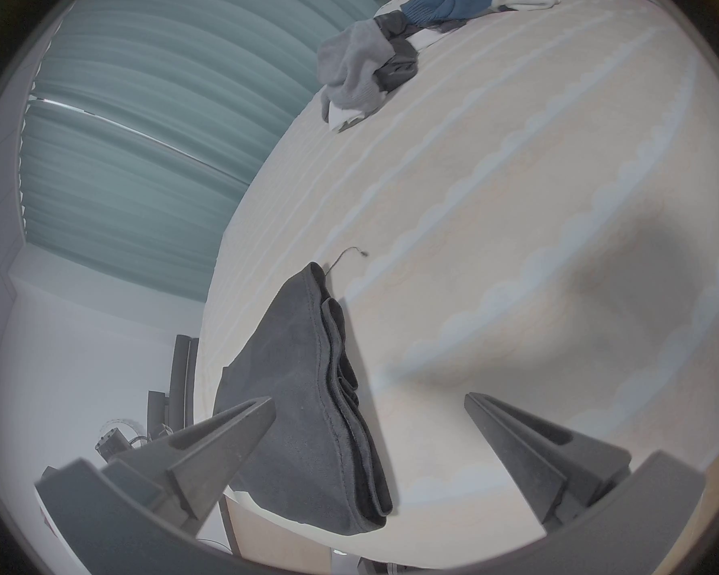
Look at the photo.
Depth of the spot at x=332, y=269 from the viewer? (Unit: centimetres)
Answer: 20.6 cm
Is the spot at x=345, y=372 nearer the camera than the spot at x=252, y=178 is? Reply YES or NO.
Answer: YES
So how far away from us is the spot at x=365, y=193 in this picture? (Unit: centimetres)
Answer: 20.8 cm
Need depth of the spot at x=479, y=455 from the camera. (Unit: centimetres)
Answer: 7.6 cm
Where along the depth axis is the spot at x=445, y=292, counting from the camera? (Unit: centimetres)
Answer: 11.9 cm
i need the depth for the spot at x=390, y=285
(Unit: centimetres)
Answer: 15.1 cm
